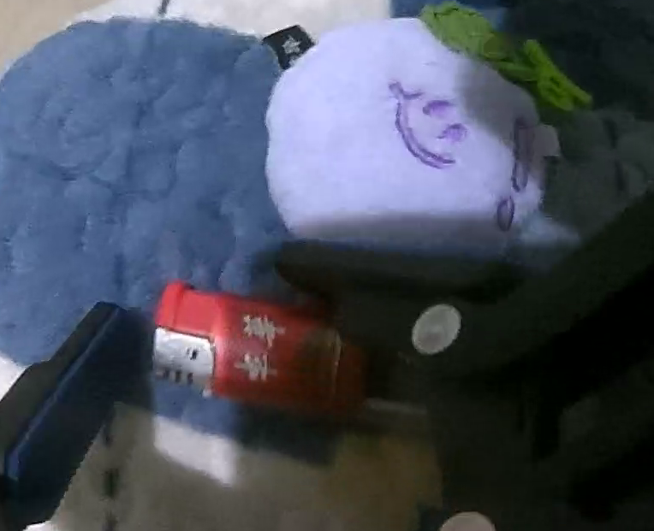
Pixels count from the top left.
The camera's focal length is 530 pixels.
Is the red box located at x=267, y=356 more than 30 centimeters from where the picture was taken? No
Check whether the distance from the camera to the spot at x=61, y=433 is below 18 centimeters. Yes
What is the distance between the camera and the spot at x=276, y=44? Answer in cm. 13.3 centimeters
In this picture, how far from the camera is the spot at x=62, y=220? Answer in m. 0.126 meters
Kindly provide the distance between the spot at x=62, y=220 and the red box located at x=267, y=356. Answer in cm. 6.5 centimeters
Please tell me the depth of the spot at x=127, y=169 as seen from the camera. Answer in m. 0.128 meters
